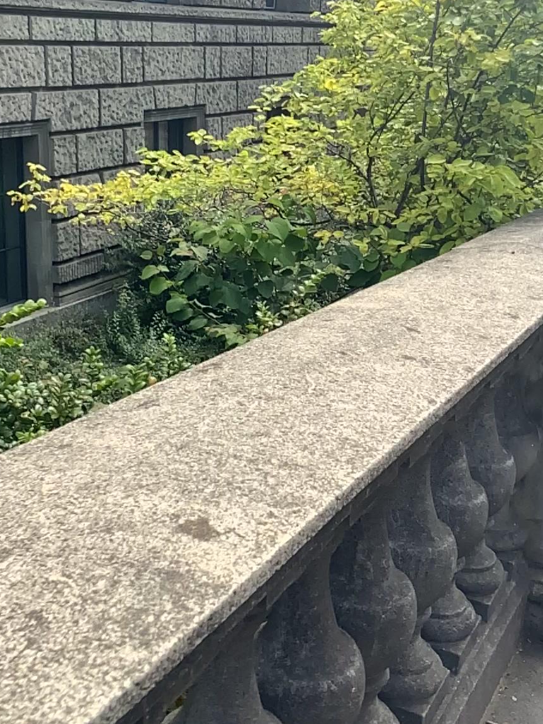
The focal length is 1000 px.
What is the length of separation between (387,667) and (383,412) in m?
0.79

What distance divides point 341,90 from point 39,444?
314 centimetres

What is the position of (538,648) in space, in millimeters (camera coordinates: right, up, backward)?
(721, -768, -2819)

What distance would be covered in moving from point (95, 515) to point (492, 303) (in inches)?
45.8

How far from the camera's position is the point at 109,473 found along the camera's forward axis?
3.27ft

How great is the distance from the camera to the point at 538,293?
1.99 metres

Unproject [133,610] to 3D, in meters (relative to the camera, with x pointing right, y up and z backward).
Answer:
(-0.10, -0.19, -0.77)

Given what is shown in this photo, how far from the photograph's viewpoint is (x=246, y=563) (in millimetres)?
878

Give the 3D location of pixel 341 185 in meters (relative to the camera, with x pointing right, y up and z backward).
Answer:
(0.26, 0.67, -3.79)

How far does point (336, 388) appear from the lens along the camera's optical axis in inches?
52.0

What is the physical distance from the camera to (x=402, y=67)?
374 centimetres

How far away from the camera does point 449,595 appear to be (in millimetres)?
2214

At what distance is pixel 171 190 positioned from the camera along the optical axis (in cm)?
396

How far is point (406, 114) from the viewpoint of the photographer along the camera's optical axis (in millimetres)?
3767

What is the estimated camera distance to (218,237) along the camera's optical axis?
149 inches

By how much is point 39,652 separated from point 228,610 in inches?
6.6
